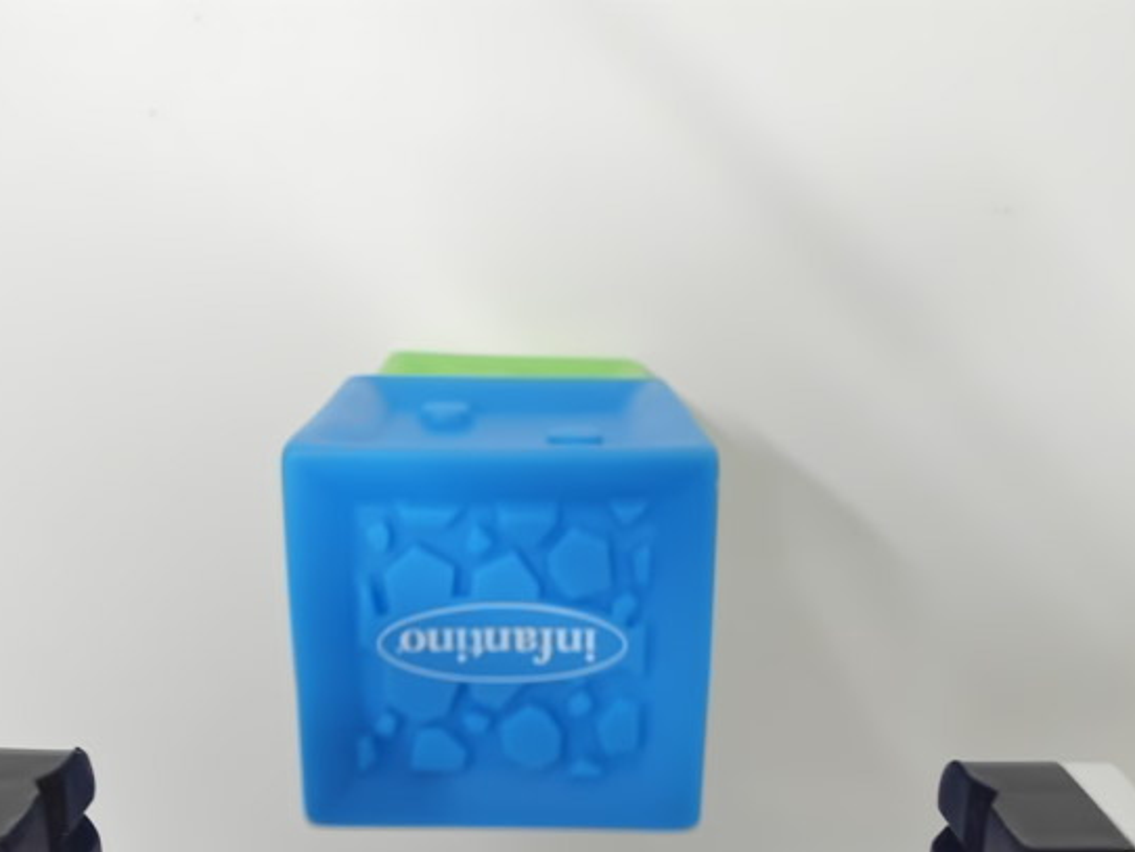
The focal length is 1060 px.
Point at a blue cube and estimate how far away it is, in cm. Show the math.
Location: (505, 539)
Edge pixels: (292, 598), (711, 604)
Apparent span = sqrt((711 - 292)^2 + (604 - 598)^2) = 419 px
Actual span ≈ 5.3 cm
Depth = focal length * actual span / apparent span = 1060 * 5.3 / 419 = 13.4 cm
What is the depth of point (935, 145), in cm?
21.5
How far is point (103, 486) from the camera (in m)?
0.235
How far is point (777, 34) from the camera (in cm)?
21.0
